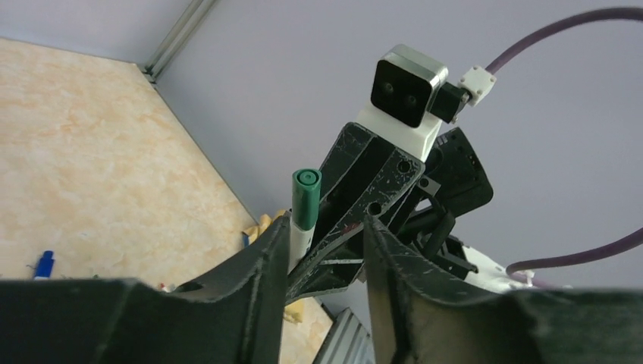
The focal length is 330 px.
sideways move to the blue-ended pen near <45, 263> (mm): left: 300
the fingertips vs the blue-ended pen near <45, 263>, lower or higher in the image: higher
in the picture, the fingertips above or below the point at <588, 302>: above
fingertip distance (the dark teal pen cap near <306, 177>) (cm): 2.6
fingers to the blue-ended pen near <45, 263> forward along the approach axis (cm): 7.4
